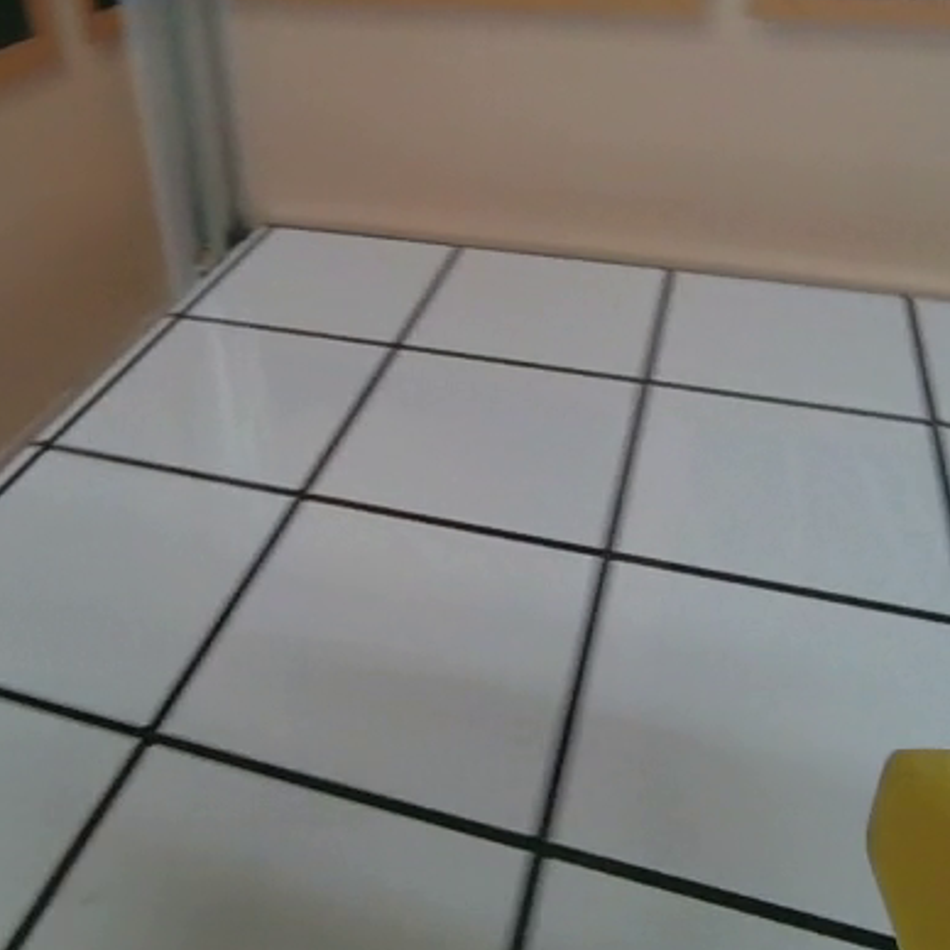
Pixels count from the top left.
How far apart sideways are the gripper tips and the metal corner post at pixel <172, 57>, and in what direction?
4.2 inches left or so.
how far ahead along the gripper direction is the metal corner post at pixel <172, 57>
Approx. 17.1 inches.
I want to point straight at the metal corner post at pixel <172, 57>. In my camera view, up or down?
In the picture, up.
